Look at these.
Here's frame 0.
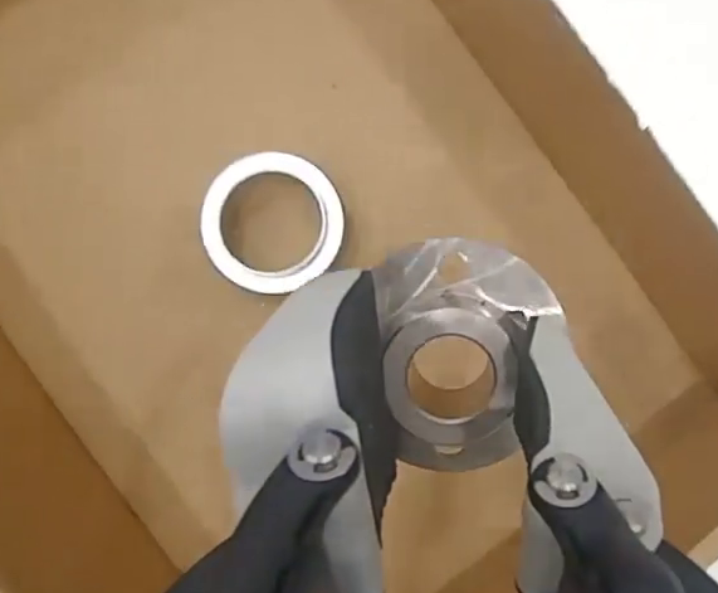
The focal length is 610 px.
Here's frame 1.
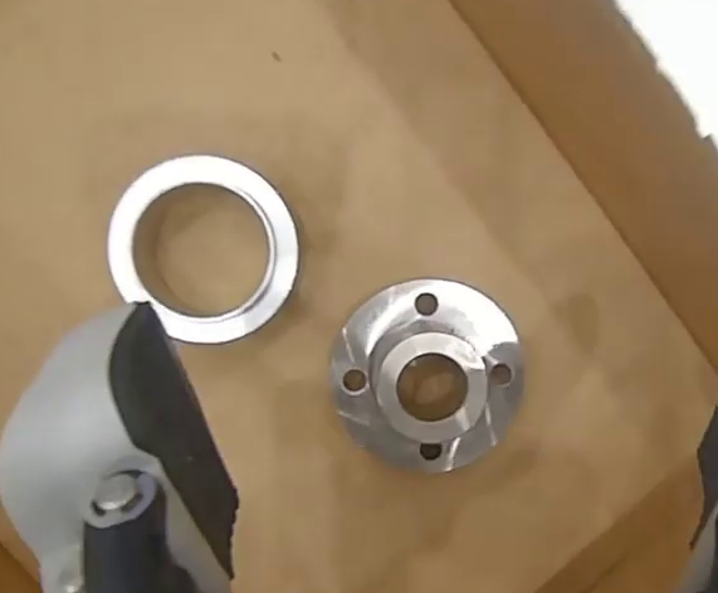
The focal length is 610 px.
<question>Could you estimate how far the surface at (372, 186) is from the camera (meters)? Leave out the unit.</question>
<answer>0.186</answer>
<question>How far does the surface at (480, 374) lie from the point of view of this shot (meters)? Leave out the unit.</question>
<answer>0.179</answer>
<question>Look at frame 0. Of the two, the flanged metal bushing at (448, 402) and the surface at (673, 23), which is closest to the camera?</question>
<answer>flanged metal bushing at (448, 402)</answer>
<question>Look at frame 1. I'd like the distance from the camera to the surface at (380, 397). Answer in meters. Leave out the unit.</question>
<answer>0.180</answer>
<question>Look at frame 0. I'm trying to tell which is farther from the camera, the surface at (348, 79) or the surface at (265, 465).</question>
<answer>surface at (348, 79)</answer>
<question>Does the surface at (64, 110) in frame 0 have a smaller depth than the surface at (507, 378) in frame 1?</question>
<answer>No</answer>
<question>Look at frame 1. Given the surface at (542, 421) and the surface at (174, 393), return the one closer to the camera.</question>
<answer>surface at (174, 393)</answer>
